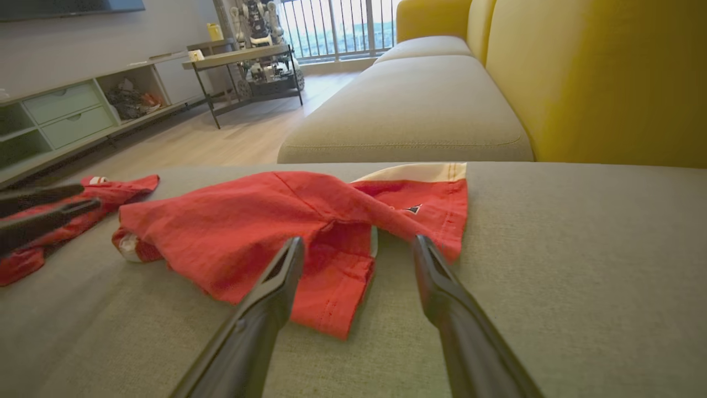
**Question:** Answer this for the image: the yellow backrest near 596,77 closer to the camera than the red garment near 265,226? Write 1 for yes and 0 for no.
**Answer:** 0

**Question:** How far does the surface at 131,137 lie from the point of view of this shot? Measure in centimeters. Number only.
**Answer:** 223.6

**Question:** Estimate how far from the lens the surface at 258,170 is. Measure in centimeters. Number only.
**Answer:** 42.7

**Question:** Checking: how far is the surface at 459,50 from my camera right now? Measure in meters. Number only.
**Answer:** 1.462

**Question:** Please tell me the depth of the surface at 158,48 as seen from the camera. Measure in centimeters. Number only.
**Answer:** 241.5

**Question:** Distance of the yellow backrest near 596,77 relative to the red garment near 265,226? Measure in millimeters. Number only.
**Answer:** 511

